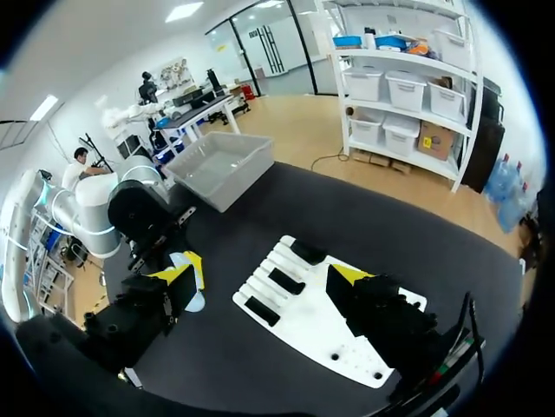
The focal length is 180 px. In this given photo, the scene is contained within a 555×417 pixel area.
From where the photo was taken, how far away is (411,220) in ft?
0.909

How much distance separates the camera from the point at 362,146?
4.743 ft

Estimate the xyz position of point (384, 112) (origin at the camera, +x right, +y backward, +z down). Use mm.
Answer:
(1070, -1266, -820)

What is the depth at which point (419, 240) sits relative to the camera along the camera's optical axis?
0.246 meters

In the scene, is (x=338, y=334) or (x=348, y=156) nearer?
(x=338, y=334)

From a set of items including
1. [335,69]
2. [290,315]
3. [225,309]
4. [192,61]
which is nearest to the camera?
[290,315]

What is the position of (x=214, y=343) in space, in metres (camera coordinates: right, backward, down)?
(-0.089, -0.237, 0.241)

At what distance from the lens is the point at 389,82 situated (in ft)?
2.662

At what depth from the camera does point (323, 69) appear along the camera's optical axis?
259.5cm

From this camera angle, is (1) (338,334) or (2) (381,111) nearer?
(1) (338,334)

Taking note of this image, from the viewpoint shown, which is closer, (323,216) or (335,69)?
(323,216)

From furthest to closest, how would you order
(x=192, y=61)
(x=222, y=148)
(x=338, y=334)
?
(x=192, y=61), (x=222, y=148), (x=338, y=334)

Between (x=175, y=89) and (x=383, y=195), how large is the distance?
440.6cm

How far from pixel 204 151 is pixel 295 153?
1385 millimetres

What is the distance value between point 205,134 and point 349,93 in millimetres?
2823

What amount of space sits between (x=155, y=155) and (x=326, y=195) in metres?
3.213

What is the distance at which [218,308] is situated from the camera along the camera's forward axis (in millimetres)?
283

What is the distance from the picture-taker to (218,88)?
2868 millimetres

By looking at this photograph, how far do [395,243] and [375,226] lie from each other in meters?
0.052

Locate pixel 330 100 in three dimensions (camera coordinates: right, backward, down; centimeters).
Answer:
(112.2, -272.1, -179.7)

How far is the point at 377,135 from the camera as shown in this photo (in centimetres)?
127.2

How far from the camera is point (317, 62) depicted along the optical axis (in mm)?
2525

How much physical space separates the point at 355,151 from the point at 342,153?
0.130m
